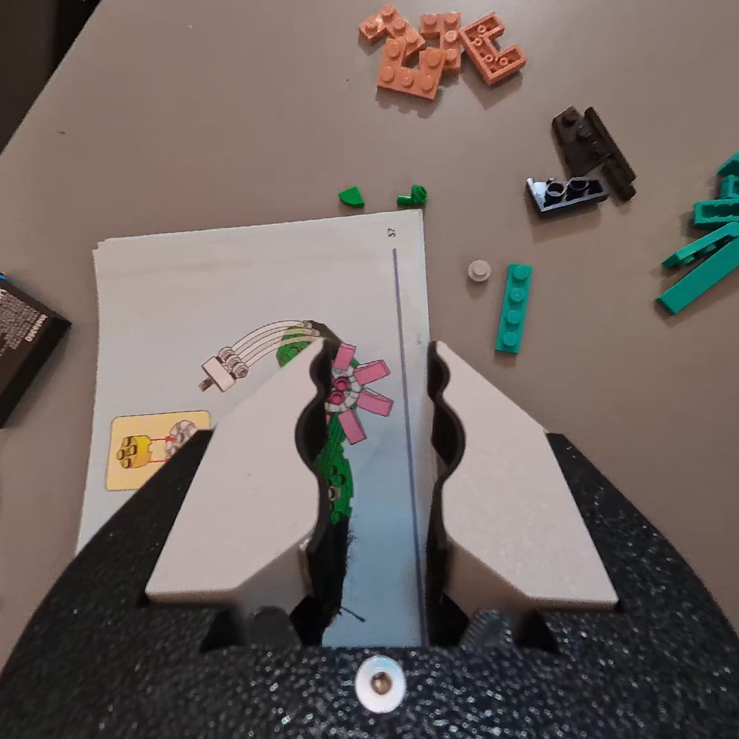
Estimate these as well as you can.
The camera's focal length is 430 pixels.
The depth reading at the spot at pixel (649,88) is 6.4 inches.
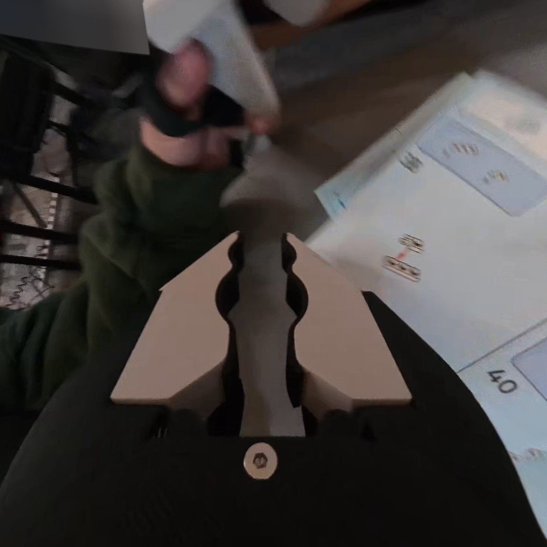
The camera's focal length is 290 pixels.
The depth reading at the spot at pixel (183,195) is 7.8 inches.
